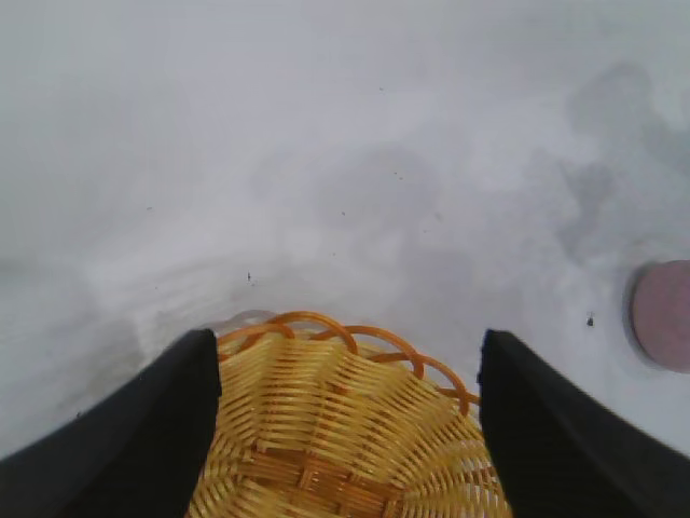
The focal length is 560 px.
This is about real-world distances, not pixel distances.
[INFO] d(the point at (332, 93), the point at (587, 200)): 169 millimetres
[INFO] the point at (332, 93) depth (from camera): 294 millimetres
[INFO] depth excess of the point at (584, 225) over the point at (70, 345): 114 millimetres
[INFO] distance between the point at (584, 225) and the point at (355, 266): 152 millimetres
[INFO] direct distance the point at (39, 108)–the point at (163, 447): 193 millimetres
